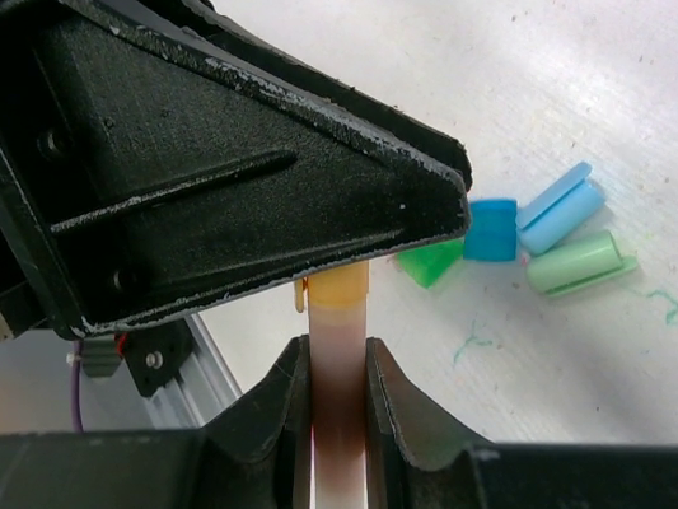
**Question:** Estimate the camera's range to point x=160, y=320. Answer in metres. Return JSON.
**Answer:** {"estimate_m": 0.103}

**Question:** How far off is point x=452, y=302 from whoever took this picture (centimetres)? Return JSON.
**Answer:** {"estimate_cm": 26.8}

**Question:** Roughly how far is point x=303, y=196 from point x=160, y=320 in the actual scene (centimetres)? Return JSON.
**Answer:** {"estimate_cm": 3.9}

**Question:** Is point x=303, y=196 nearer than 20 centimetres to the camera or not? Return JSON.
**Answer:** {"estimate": true}

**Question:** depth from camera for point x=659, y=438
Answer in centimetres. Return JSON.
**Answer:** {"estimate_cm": 20.5}

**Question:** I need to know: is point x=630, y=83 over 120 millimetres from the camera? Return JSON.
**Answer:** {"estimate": true}

